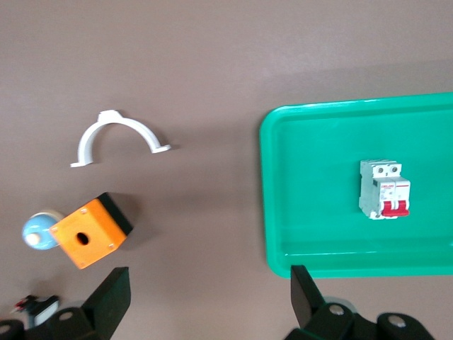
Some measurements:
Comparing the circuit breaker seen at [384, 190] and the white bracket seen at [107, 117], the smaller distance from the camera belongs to the circuit breaker.
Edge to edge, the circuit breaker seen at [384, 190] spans 0.062 m.
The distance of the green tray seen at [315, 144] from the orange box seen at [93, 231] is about 0.339 m.
